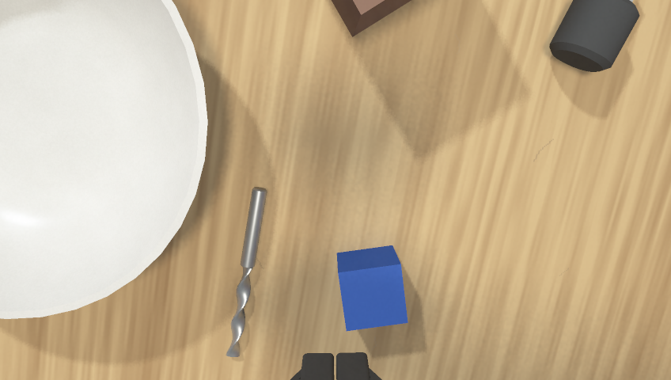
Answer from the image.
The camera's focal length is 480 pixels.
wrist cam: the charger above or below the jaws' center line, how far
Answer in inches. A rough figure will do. The TCP, moving up or down in the tool frame to center on the charger, needs to go 4in up.
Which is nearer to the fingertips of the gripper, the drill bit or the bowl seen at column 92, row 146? Of the two candidates, the drill bit and the bowl, the one nearest the TCP is the drill bit.
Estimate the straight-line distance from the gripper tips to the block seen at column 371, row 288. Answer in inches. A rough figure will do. The distance separating the block seen at column 371, row 288 from the fingertips is 3in.
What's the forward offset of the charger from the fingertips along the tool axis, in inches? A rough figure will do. The remaining forward travel before the fingers are even with the charger is 3in.
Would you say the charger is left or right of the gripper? The charger is positioned to the gripper's right.
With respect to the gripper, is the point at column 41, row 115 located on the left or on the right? In this image, the point at column 41, row 115 sits on the gripper's left.
